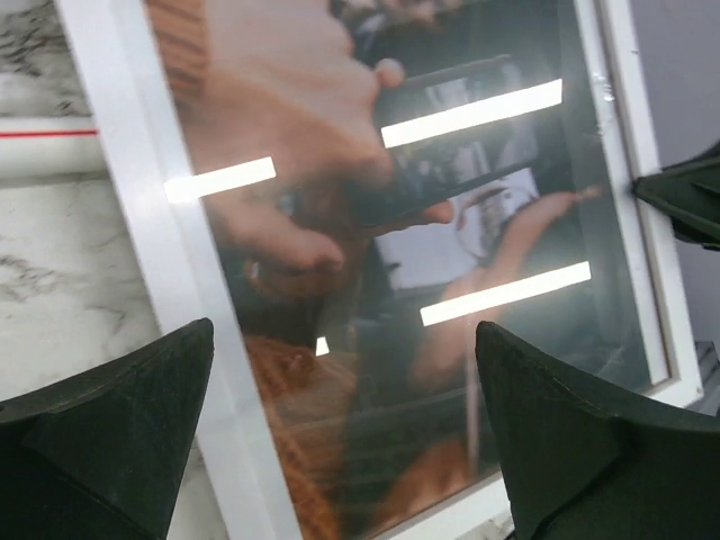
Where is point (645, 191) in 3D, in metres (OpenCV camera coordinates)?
(0.192, -0.057, 0.298)

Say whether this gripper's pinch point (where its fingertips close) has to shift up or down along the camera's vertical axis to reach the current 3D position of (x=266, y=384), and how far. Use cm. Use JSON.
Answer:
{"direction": "down", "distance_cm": 3.6}

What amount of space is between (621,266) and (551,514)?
0.265 m

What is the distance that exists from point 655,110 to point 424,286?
23.46 inches

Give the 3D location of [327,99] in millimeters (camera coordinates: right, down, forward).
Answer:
(-19, -93, 233)

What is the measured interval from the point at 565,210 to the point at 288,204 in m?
0.184

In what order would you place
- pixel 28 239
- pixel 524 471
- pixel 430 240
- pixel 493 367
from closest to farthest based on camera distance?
pixel 524 471
pixel 493 367
pixel 28 239
pixel 430 240

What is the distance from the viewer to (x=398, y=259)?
249mm

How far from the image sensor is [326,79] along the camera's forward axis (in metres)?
0.232

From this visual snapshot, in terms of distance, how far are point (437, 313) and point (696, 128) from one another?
23.13 inches

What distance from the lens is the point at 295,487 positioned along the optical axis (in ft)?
0.745

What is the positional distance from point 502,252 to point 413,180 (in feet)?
0.241

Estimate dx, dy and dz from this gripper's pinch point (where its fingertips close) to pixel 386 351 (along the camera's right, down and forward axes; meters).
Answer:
(0.019, 0.024, 0.097)

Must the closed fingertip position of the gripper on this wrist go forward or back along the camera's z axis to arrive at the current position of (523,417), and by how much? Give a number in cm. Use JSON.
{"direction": "back", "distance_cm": 4.4}

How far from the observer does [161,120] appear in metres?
0.202

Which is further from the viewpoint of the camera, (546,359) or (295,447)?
(295,447)

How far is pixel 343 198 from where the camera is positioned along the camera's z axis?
0.776 ft

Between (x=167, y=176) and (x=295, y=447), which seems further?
(x=295, y=447)

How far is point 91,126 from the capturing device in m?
0.204

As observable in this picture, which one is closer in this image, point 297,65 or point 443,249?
point 297,65

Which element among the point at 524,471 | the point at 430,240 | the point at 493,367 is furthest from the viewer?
the point at 430,240

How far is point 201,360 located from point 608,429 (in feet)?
0.372

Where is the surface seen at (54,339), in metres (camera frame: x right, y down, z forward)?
(-0.143, 0.030, 0.202)

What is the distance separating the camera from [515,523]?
112 mm

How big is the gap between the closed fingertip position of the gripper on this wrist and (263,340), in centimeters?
8.6

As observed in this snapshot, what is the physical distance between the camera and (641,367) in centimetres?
31.6

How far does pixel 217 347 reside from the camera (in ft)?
0.699
